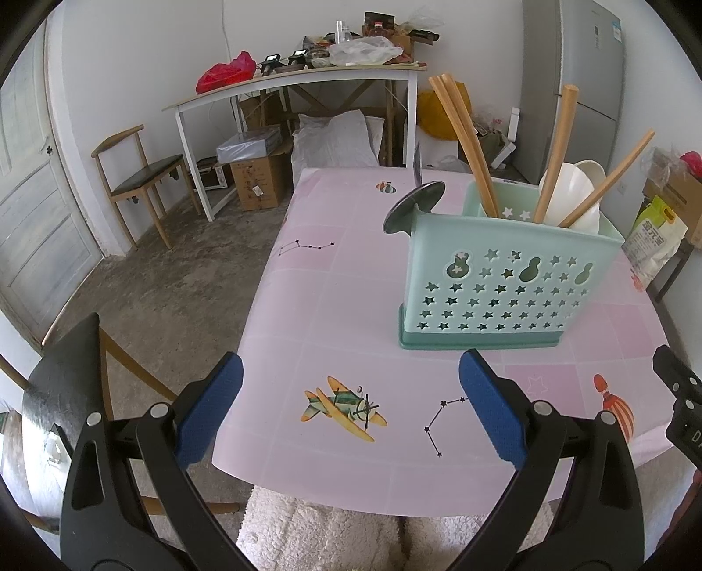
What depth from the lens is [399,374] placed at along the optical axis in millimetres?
226

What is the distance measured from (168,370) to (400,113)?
1.84m

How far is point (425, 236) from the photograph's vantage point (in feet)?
0.52

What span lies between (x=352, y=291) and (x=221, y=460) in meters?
0.22

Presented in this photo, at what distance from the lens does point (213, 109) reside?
63.22 inches

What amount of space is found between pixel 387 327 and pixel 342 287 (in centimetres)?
7.2

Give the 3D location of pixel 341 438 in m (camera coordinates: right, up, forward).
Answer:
(-0.009, -0.123, 0.187)

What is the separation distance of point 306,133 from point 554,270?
4.544ft

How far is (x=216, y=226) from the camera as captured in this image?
4.317 feet

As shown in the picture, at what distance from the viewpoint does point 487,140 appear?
1.54 meters

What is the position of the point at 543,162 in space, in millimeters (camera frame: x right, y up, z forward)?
(1263, 781, 1342)

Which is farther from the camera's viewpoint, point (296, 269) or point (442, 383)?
point (296, 269)

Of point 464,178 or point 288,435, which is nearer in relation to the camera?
point 288,435

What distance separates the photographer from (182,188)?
1614mm

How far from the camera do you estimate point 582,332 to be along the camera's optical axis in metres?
0.23

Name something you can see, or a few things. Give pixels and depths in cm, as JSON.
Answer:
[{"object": "cluttered white side table", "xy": [322, 76], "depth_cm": 76.1}, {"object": "dark metal ladle bowl", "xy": [409, 205], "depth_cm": 14.6}, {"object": "wooden chair", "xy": [141, 176], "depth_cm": 103.8}, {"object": "mint-green utensil caddy", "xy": [505, 281], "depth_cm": 17.6}, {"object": "wooden-handled utensil", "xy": [557, 145], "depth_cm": 8.8}, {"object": "pink table", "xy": [334, 308], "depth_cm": 28.4}]

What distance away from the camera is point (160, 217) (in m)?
1.46

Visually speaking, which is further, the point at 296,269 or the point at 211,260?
the point at 211,260
